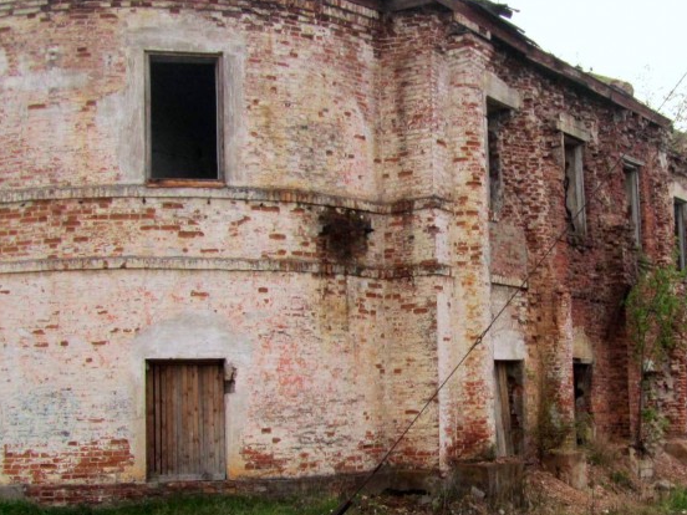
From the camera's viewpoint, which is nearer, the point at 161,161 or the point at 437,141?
the point at 437,141

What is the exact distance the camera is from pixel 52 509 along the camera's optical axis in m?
11.8

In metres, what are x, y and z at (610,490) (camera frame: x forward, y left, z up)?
(15.81, -3.82, -3.33)

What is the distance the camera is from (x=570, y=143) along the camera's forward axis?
1814cm

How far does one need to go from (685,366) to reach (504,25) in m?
8.33

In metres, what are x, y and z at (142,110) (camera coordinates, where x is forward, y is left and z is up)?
(12.68, 2.34, 1.72)

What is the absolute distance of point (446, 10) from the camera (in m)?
14.2

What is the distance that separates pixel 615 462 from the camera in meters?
17.1

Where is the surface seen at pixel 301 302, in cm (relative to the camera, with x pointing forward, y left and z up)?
(1300, 49, -54)

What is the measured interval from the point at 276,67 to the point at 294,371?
3.64 m

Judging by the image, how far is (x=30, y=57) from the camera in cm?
1268

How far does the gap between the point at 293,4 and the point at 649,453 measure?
9.95 m

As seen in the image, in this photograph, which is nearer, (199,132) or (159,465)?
(159,465)

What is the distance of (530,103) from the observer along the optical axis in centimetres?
1665

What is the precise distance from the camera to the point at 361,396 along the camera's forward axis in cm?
1341

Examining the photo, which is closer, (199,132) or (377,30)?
(377,30)

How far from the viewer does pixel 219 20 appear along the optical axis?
12901mm

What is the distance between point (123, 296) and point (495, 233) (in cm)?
574

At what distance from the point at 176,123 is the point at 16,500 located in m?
6.66

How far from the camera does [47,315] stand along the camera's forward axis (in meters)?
12.3

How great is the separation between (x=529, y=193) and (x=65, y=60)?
23.8 ft
